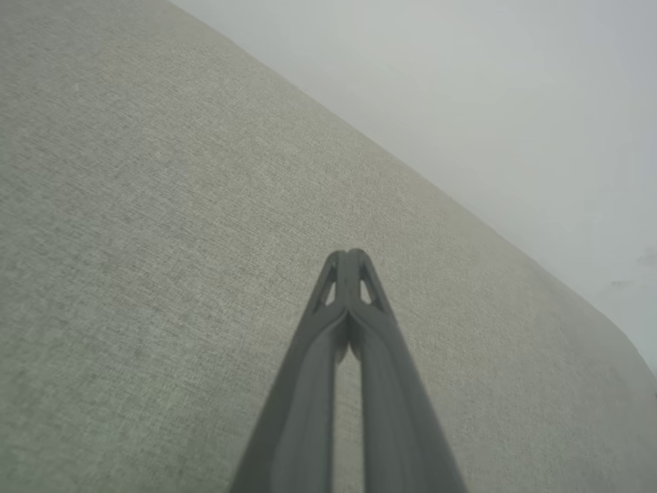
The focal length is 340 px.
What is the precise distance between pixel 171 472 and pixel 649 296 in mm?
1055

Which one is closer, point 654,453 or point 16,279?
point 16,279

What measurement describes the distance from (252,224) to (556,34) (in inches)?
22.75

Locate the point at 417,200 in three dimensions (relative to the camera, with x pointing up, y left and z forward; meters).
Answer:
(0.055, -0.107, 0.388)

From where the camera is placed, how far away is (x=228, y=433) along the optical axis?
0.16m

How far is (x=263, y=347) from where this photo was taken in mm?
191

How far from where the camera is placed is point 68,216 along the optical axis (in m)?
0.18

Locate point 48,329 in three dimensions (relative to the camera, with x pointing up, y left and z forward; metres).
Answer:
(-0.035, 0.118, 0.150)

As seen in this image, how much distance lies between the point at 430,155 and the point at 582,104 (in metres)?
0.28

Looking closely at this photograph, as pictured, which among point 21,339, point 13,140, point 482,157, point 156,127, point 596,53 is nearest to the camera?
point 21,339

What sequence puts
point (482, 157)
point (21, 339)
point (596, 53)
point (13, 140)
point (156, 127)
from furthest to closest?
point (482, 157)
point (596, 53)
point (156, 127)
point (13, 140)
point (21, 339)

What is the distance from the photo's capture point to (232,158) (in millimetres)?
261

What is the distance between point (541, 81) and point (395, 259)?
0.48 meters

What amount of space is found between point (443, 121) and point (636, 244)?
0.53 meters

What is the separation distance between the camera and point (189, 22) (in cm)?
37.1

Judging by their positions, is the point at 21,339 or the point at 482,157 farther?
the point at 482,157

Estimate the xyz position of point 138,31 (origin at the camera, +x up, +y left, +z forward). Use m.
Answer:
(0.195, 0.172, 0.307)

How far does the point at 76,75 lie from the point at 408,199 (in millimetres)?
307

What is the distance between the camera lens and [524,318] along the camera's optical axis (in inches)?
13.85

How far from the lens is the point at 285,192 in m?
0.27

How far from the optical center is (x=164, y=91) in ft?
0.89

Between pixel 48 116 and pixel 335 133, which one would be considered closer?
pixel 48 116

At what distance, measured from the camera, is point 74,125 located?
8.24 inches
